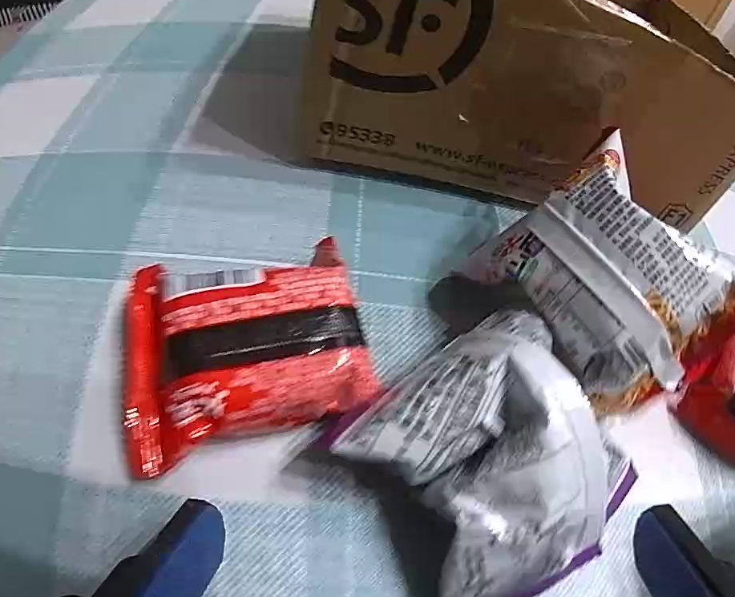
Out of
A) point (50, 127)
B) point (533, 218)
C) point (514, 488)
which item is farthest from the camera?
point (50, 127)

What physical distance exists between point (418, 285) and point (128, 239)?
0.447ft

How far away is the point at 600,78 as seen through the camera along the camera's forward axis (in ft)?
0.612

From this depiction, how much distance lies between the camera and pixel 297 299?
16.5cm

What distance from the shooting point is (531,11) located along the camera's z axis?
168 mm

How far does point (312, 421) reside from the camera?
0.172 m

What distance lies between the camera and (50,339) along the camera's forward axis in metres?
0.175

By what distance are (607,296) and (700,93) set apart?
0.124m

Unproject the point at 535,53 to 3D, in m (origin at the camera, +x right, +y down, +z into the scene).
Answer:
(0.067, -0.107, 0.183)

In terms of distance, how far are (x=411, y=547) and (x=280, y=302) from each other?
0.309 feet

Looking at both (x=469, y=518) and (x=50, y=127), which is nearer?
(x=469, y=518)

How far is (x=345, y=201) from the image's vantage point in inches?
9.53

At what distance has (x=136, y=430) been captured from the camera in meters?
0.147

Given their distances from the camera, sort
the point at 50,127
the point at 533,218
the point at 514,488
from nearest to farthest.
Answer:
1. the point at 514,488
2. the point at 533,218
3. the point at 50,127

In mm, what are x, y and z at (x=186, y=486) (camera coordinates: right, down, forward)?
(-64, 62, 153)

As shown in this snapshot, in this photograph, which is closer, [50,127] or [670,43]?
[670,43]

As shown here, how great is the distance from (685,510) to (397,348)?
0.150 meters

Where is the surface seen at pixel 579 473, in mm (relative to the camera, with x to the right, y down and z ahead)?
(61, 50, 127)

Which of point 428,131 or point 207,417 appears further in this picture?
point 428,131

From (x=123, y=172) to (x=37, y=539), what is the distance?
7.12 inches

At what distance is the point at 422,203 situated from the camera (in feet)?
0.823

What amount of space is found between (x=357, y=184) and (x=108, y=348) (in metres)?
0.144

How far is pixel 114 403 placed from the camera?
165 millimetres
